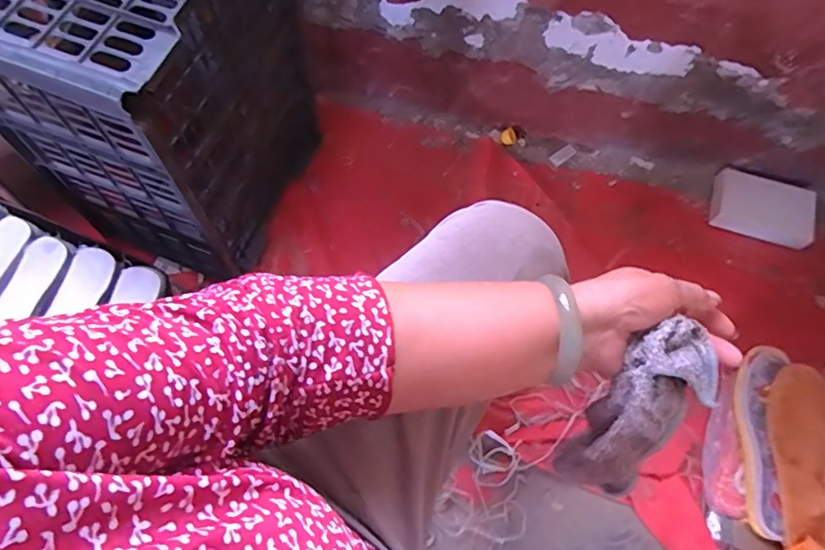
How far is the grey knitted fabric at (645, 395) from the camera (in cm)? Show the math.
Opposite edges: (702, 326), (594, 488)
Real span ~ 14.2 cm
Span in pixels = sqrt((702 - 594)**2 + (488 - 326)**2) = 195 px
Focal length ~ 550 px
Distance from the camera = focal length * real span / span in pixels = 550 * 14.2 / 195 = 40.1 cm
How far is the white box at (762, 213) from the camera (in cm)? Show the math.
Opposite edges: (711, 194), (816, 223)
Real span ~ 19.0 cm
Span in pixels = sqrt((816 - 711)**2 + (223 - 194)**2) = 109 px
Distance from the camera = focal length * real span / span in pixels = 550 * 19.0 / 109 = 95.9 cm
